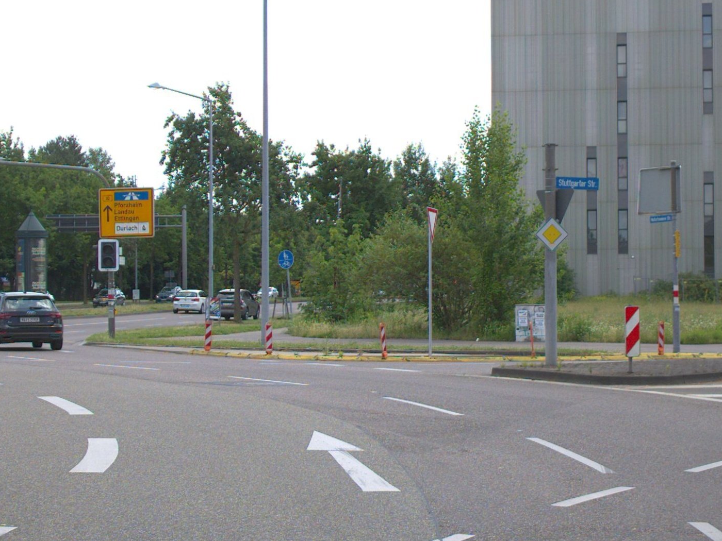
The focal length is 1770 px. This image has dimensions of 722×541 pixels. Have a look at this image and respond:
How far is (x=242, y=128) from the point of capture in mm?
78103

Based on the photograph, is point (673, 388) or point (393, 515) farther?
point (673, 388)

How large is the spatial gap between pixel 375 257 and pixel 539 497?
136ft

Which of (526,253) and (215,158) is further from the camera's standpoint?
(215,158)

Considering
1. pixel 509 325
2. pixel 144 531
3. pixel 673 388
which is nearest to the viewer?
pixel 144 531

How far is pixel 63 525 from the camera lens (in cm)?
989

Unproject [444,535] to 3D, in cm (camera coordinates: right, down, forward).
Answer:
(47, 147, 988)

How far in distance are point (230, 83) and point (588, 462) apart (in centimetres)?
6516

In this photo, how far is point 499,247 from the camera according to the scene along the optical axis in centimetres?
4917

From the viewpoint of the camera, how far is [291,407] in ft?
63.8

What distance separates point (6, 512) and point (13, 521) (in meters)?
0.31

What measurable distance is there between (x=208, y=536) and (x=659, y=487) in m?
4.11

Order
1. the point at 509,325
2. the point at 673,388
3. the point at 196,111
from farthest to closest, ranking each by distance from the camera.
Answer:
1. the point at 196,111
2. the point at 509,325
3. the point at 673,388

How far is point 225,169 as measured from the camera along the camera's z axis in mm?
73929

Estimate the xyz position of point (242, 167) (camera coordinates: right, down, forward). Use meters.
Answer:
(-5.28, -4.55, 78.29)

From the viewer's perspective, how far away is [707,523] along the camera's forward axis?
34.9 feet

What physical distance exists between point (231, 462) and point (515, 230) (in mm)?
35751

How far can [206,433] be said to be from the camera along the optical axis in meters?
16.1

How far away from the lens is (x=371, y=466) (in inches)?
532

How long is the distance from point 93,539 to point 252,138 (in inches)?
2688

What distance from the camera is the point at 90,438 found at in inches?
601

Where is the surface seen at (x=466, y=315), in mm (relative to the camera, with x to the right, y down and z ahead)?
(3091, 1295, 52003)

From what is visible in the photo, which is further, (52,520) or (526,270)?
(526,270)
